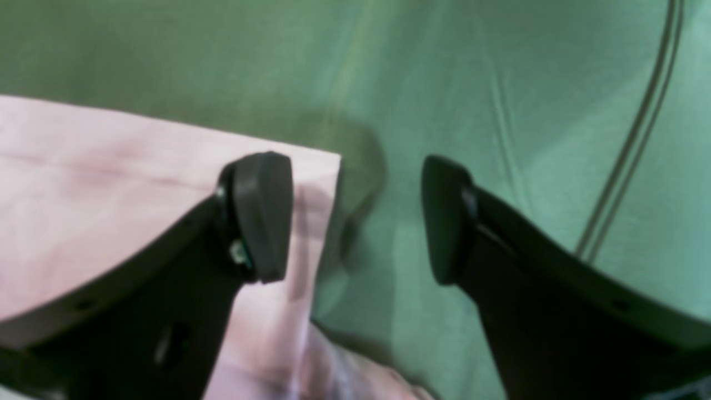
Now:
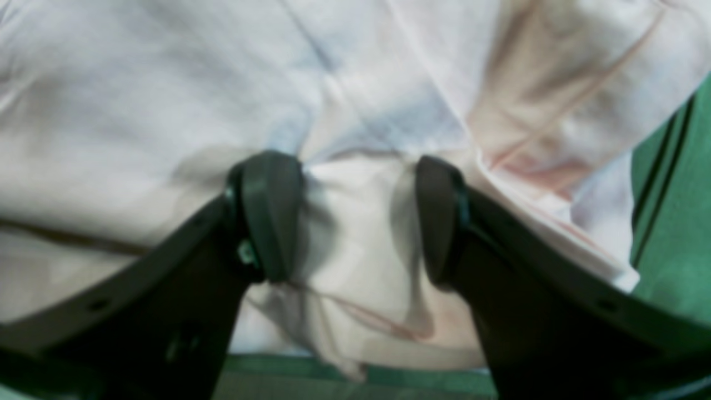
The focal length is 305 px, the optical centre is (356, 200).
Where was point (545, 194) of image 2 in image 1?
out of view
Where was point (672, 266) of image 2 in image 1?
out of view
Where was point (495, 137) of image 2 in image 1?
out of view
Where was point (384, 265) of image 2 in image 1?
out of view
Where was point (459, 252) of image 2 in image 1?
on the gripper
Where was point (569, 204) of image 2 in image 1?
out of view
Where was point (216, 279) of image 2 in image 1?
on the gripper
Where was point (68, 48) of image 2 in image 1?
out of view
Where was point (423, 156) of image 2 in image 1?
moved
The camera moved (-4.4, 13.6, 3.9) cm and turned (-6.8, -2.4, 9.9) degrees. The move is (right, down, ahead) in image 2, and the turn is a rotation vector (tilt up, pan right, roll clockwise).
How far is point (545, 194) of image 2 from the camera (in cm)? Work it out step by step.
Match in image 1: out of view, so can't triangulate
Depth ≈ 10.4 cm
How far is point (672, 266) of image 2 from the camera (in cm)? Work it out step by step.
Match in image 1: out of view, so can't triangulate
Depth ≈ 13.3 cm
